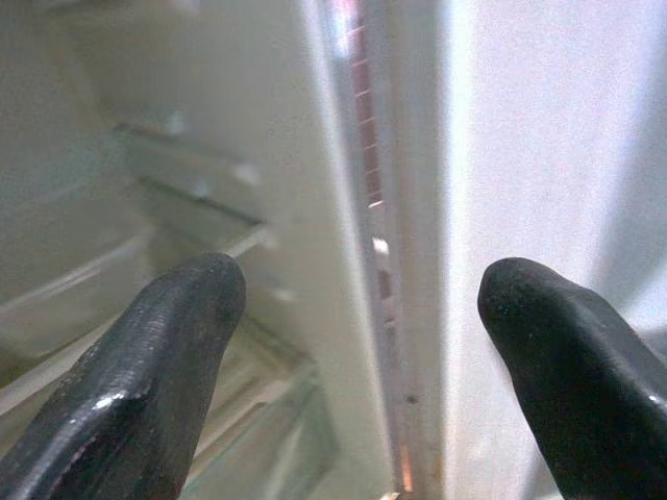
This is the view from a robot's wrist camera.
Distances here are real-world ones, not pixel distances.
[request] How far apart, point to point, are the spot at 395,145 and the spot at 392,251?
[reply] About 8.2 cm, straight-line.
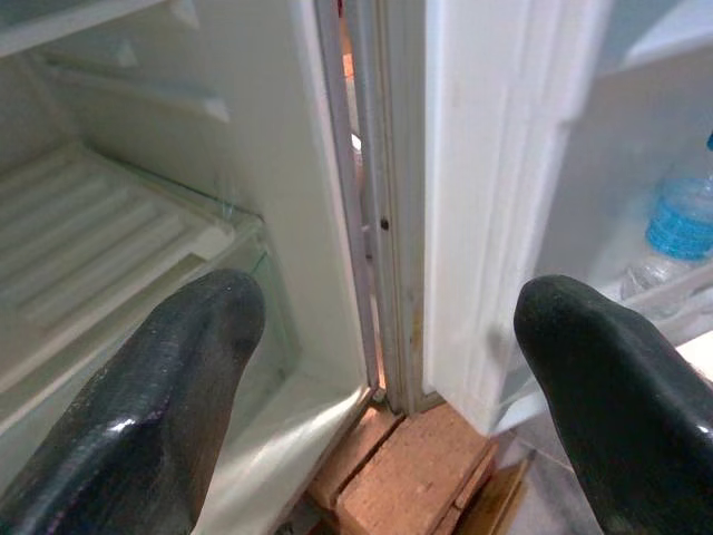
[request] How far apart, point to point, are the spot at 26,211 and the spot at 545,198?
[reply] About 40.2 cm, straight-line.
